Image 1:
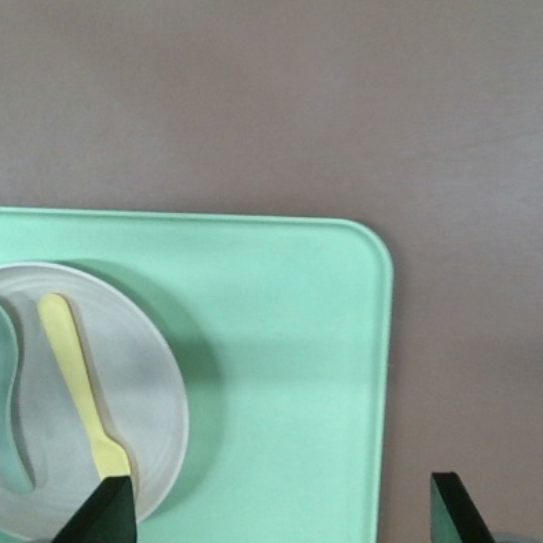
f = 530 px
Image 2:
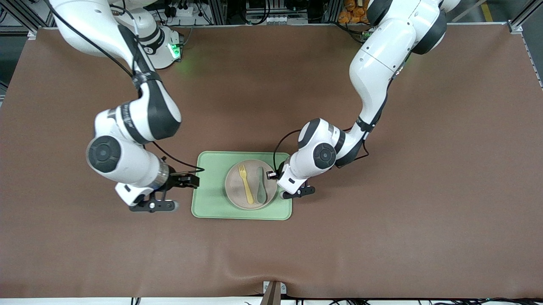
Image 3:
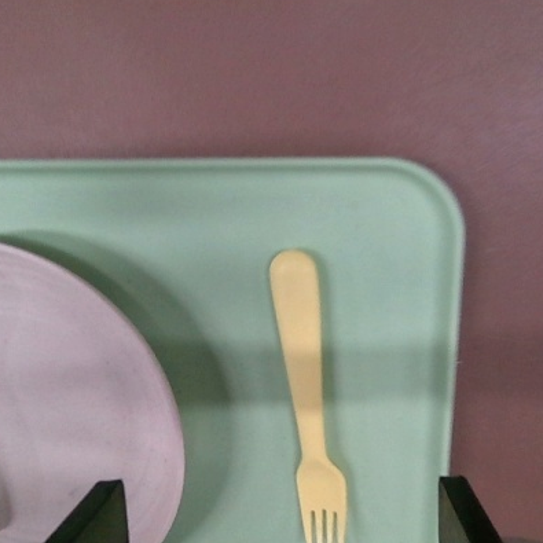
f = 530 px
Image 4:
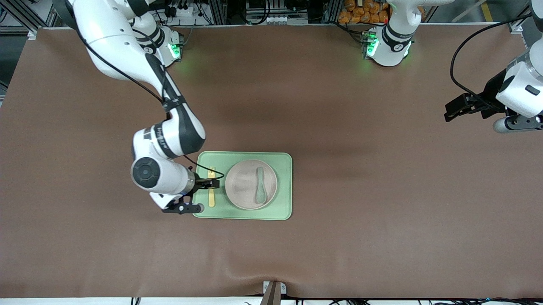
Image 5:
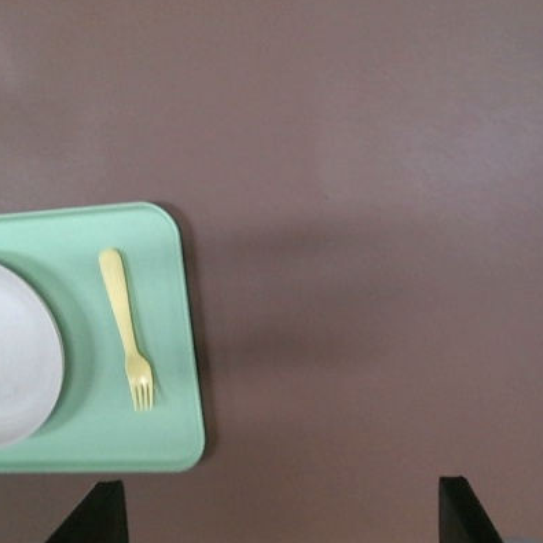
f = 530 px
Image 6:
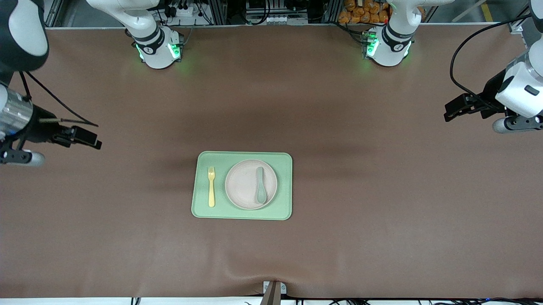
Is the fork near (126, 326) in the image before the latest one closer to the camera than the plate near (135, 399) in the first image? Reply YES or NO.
NO
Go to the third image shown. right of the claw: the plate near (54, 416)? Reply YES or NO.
NO
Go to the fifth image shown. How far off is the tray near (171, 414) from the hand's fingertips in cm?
39.4cm
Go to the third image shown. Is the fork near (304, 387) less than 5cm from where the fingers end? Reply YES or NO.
NO
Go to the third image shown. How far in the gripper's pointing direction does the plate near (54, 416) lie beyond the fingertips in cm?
11.6cm
